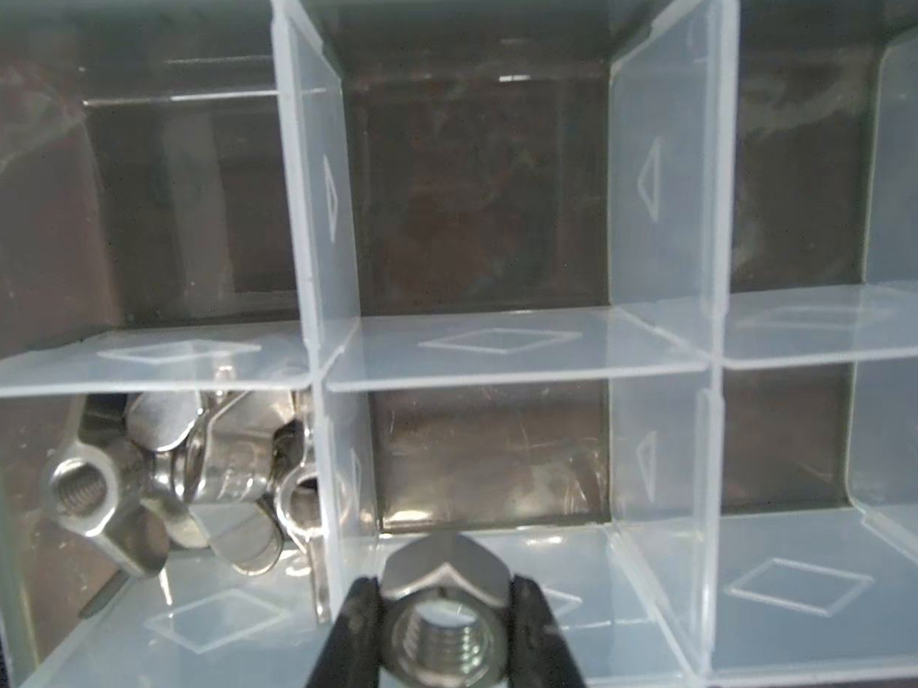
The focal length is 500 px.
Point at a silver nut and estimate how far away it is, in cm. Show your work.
Location: (443, 579)
Opposite edges: (384, 615), (507, 615)
Span in pixels = 507 - 384 = 123 px
Physical span ~ 2.1 cm
Distance from the camera = focal length * physical span / span in pixels = 500 * 2.1 / 123 = 8.5 cm
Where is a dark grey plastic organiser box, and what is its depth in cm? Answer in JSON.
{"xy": [364, 169], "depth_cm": 13.7}
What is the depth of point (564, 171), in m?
0.139
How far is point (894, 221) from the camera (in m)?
0.134
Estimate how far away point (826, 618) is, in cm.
11.4
